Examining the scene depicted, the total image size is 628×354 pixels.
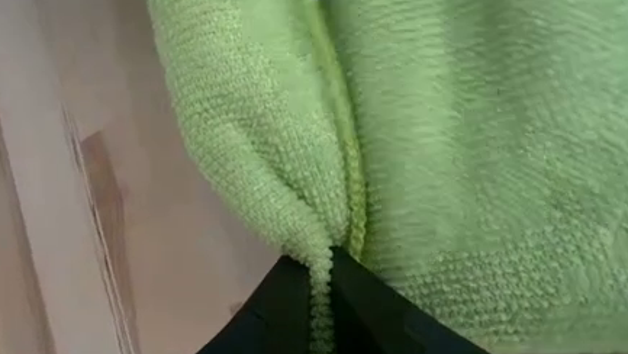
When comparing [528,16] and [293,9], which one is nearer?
[528,16]

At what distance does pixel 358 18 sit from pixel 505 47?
0.032m

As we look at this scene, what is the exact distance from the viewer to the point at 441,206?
0.331ft

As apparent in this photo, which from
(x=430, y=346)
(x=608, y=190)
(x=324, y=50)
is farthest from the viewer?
(x=324, y=50)

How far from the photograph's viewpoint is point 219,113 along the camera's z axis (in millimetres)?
111

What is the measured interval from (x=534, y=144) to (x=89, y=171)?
0.130m

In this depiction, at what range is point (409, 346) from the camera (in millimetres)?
64

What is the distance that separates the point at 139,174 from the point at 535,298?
0.359ft

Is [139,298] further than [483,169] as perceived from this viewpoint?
Yes

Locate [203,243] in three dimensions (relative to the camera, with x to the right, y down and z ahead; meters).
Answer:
(-0.032, 0.019, 0.132)

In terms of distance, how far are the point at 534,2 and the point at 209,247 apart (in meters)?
0.096

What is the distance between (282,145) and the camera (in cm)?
10.7

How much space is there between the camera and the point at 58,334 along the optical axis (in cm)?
16.5

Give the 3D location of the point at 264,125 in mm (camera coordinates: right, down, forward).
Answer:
(-12, -12, 108)

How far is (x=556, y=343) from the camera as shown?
0.094 m

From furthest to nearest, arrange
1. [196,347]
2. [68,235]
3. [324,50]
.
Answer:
[68,235] > [196,347] > [324,50]

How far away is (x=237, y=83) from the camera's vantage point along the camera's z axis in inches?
4.28

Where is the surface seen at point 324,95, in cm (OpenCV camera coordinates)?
(0.2, -1.9, 11.1)

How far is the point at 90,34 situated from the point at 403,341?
0.445ft

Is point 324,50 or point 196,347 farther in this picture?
point 196,347

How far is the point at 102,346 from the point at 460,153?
0.132 metres

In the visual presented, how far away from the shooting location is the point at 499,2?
95 millimetres

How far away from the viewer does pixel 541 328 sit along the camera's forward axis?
9.5 centimetres
